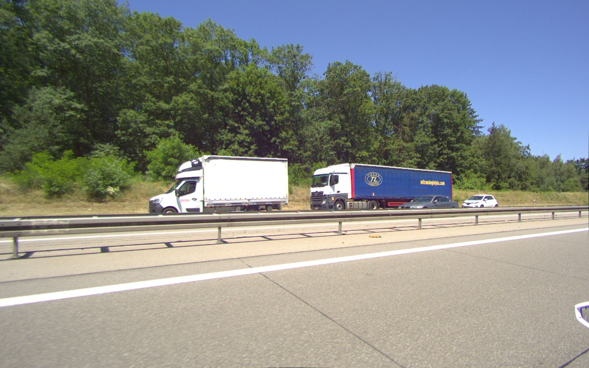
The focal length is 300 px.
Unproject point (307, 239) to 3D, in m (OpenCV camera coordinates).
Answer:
(0.29, 1.38, 8.09)

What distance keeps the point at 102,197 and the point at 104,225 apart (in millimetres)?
20858

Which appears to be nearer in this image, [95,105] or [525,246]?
[525,246]

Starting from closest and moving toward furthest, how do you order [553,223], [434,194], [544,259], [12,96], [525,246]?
[544,259] < [525,246] < [553,223] < [434,194] < [12,96]

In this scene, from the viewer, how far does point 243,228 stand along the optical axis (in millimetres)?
10557

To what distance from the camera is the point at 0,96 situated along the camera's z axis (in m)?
34.8

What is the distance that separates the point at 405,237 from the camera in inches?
344

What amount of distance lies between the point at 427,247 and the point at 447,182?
27.4 metres

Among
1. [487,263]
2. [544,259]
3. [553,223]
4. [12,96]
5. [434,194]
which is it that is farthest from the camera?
[12,96]

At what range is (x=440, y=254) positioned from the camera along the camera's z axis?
6642mm

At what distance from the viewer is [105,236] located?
8455 mm

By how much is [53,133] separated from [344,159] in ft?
136

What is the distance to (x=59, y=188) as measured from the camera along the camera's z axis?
2277cm

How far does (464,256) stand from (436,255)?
606 mm

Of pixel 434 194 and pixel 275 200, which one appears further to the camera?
pixel 434 194

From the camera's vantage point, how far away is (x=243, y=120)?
41.9 m

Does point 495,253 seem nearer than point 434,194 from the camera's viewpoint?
Yes

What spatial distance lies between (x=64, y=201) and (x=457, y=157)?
68.1m

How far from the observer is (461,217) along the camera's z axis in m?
16.1

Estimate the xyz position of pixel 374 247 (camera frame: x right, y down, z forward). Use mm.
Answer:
(1868, 1411, 7224)

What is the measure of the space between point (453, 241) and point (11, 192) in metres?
27.9

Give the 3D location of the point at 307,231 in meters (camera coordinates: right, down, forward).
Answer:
(0.34, 1.39, 9.74)

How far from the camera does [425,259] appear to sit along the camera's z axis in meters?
6.16
